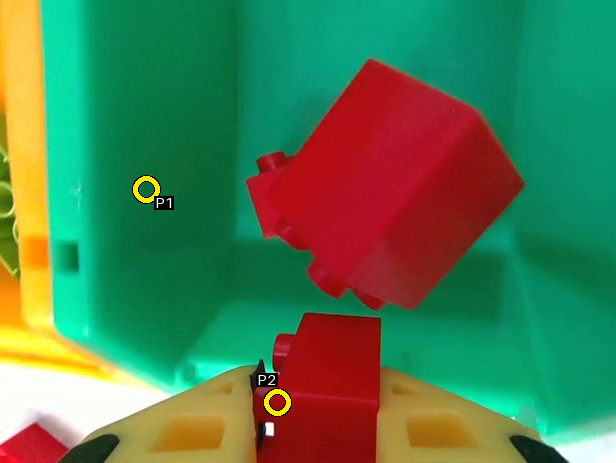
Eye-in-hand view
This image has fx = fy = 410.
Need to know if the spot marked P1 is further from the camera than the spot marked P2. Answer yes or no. Yes.
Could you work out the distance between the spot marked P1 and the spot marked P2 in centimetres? 6.1
